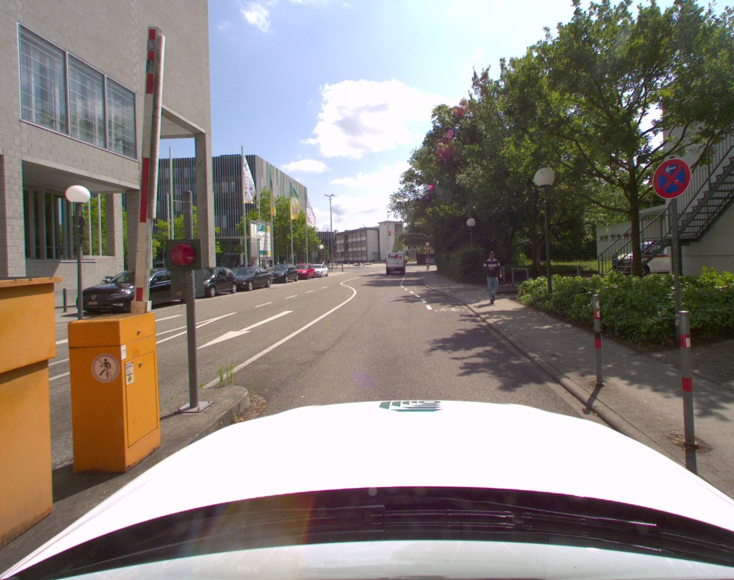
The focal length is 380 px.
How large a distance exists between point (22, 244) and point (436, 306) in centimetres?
1269

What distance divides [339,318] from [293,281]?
23221mm

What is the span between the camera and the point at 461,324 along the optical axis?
28.7ft

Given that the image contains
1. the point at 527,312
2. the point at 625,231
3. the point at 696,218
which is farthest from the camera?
the point at 625,231

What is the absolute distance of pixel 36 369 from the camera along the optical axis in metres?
6.30

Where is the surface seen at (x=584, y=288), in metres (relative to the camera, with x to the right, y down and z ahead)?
(5.05, -0.04, 8.26)

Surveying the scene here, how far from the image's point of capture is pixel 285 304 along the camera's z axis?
14.4 meters

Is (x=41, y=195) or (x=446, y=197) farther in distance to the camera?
(x=446, y=197)

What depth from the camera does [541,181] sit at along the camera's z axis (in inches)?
396

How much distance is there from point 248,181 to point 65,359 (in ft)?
75.1

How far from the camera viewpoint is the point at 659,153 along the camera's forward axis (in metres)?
8.68

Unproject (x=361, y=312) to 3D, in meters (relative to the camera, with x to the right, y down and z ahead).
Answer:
(-0.09, 0.62, 11.38)

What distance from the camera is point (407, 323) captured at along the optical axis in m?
9.17

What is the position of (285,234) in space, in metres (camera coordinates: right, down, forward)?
(-12.76, -8.86, 61.36)

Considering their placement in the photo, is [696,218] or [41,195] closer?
[696,218]

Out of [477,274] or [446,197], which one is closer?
[477,274]

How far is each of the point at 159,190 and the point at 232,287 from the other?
18.9 meters

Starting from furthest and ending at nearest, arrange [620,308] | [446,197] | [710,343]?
[446,197], [620,308], [710,343]

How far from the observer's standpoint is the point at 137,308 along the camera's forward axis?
318 cm

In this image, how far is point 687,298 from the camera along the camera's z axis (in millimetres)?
5922

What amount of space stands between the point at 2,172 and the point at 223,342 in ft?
32.5

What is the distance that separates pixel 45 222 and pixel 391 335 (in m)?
15.8

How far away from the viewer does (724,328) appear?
17.4ft
